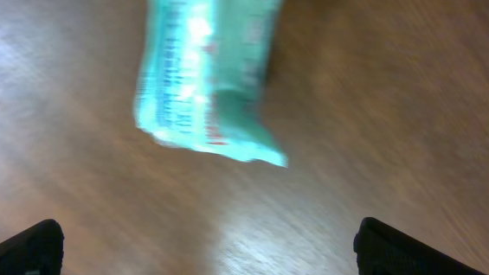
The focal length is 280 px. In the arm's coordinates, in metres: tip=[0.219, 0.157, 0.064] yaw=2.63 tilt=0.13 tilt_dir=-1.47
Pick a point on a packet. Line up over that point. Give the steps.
Packet: at (212, 15)
Spot straight below the gripper: (227, 148)
Error right in the picture ≈ -0.004 m
Error up in the picture ≈ 0.070 m
Picture right, in the arm's axes = (cos(yaw), sin(yaw)) = (cos(2.63), sin(2.63)) = (-0.872, 0.490)
Picture up, in the arm's axes = (-sin(yaw), cos(yaw)) = (-0.490, -0.872)
Move = error right * picture right + error up * picture up = -0.004 * (-0.872, 0.490) + 0.070 * (-0.490, -0.872) = (-0.031, -0.063) m
Goal = tip + move = (0.219, 0.157) + (-0.031, -0.063) = (0.188, 0.094) m
Distance to move = sqrt((-0.031)^2 + (-0.063)^2) = 0.070 m
Lined up to begin with (within 0.02 m)? 0.070 >= 0.02, so no
